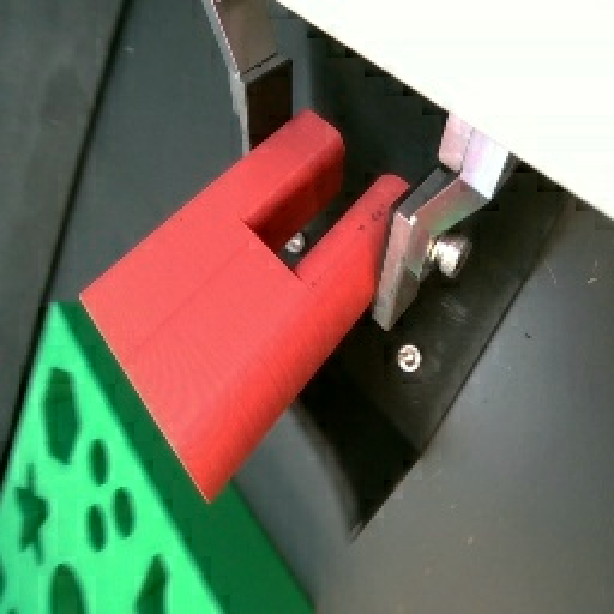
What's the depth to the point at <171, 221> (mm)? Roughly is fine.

135 millimetres.

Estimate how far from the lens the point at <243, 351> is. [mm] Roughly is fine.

112 millimetres.

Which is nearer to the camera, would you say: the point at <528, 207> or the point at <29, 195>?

The point at <528, 207>.

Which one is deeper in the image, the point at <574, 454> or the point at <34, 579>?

The point at <34, 579>.

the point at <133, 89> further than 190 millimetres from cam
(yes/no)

Yes.

